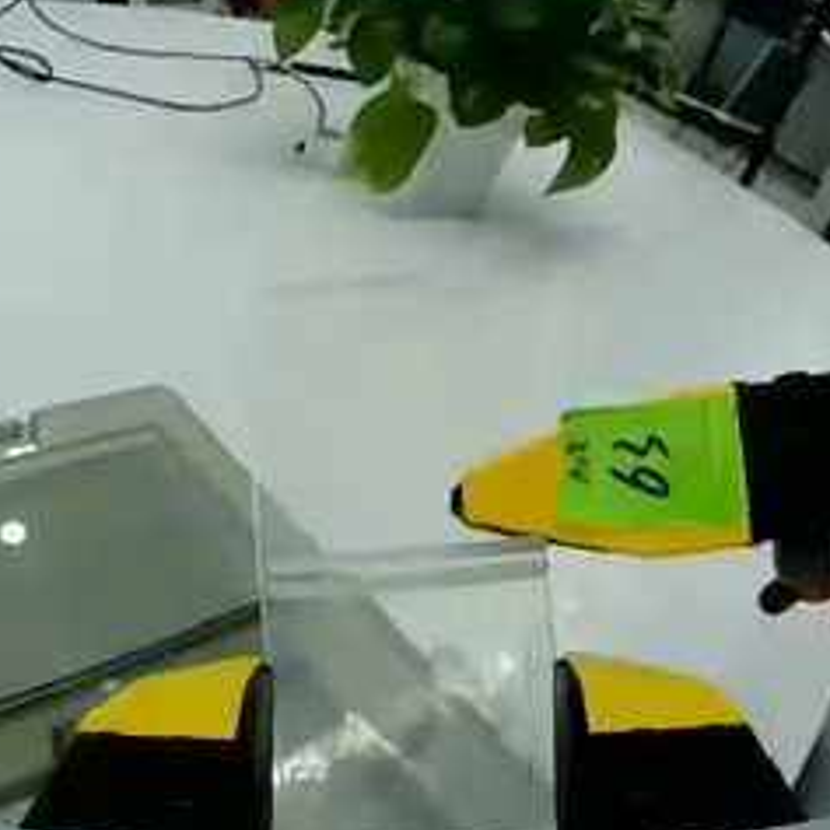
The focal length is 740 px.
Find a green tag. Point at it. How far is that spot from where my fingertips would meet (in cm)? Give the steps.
Where the fingertips would meet: at (428, 683), depth ≈ 11.6 cm
Green tag: at (649, 464), depth ≈ 11.0 cm
Forward = object depth − fingertip depth = 11.0 − 11.6 = -0.6 cm
Right of the fingertips ≈ 3.4 cm
Down from the fingertips ≈ -3.9 cm
Distance = √(forward² + right² + down²) = √((-0.6)² + 3.4² + (-3.9)²) = 5.2 cm
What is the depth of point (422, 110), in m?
0.578
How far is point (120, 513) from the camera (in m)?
0.250
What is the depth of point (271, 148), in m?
0.674
